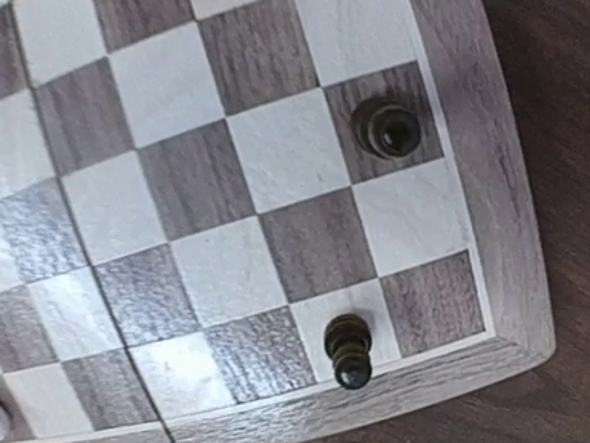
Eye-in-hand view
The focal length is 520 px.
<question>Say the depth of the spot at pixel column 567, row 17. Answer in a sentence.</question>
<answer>The distance between the lens and the spot at pixel column 567, row 17 is 163 mm.</answer>
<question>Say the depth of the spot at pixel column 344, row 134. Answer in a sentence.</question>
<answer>The distance between the lens and the spot at pixel column 344, row 134 is 152 mm.</answer>
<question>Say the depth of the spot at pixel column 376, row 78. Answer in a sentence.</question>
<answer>The distance between the lens and the spot at pixel column 376, row 78 is 148 mm.</answer>
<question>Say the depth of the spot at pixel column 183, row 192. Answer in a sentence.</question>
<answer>The distance between the lens and the spot at pixel column 183, row 192 is 157 mm.</answer>
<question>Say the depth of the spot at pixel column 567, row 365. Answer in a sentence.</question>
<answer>The distance between the lens and the spot at pixel column 567, row 365 is 195 mm.</answer>
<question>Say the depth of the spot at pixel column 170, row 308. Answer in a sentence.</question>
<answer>The distance between the lens and the spot at pixel column 170, row 308 is 165 mm.</answer>
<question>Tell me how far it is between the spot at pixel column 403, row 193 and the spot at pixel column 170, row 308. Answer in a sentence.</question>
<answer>The spot at pixel column 170, row 308 lies at a distance from the spot at pixel column 403, row 193 of about 83 mm.</answer>
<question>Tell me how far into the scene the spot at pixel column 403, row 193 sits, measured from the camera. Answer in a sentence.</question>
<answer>The camera sees the spot at pixel column 403, row 193 at a depth of 155 mm.</answer>
